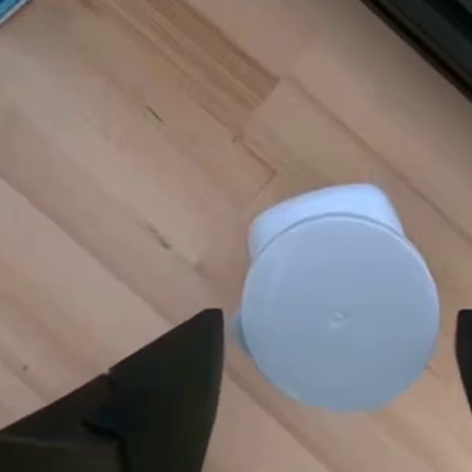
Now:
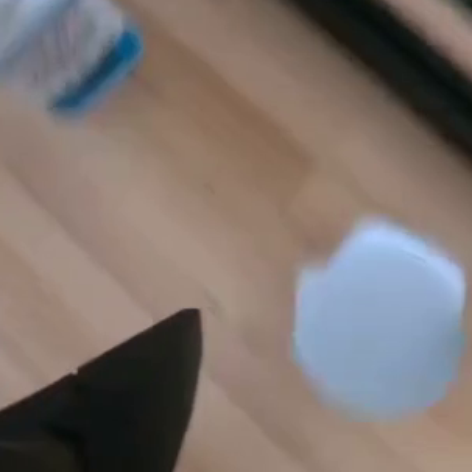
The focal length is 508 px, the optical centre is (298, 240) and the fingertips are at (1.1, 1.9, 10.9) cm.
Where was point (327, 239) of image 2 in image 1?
[291, 167]
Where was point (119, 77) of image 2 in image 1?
out of view
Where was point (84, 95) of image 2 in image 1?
out of view
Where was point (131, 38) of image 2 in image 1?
out of view
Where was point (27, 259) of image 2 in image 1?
out of view
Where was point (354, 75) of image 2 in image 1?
out of view
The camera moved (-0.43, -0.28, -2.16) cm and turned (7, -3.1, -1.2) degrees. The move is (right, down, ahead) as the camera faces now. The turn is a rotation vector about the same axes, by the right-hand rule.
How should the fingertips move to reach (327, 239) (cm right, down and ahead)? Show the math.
Same point in image 1: (291, 167)
Lens distortion: small
Without the rotation = (291, 167) rotated by (-7, 3.1, 1.2) degrees = (319, 230)
Disparity in y = 230 - 239 = -9 px, too small to triangulate
Depth by eye ≈ 20.1 cm
Right of the camera = (x - centre x) × depth / focal length = (327 - 298) × 20.1 / 508 = 1.1 cm
Down from the camera = (y - centre y) × depth / focal length = (239 - 240) × 20.1 / 508 = 0.0 cm
Offset = (right, down, depth) - fingertips = (1.1, 0.0, 20.1) - (1.1, 1.9, 10.9) = (0.0, -1.9, 9.2) cm
Between the fingers? no
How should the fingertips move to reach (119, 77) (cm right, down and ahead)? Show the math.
Same point in image 1: out of view, so can't triangulate
Depth by eye ≈ 20.9 cm
Right of the camera = (x - centre x) × depth / focal length = (119 - 298) × 20.9 / 508 = -7.4 cm
Down from the camera = (y - centre y) × depth / focal length = (77 - 240) × 20.9 / 508 = -6.7 cm
Offset = (right, down, depth) - fingertips = (-7.4, -6.7, 20.9) - (1.1, 1.9, 10.9) = (-8.5, -8.6, 10.0) cm
Between the fingers? no
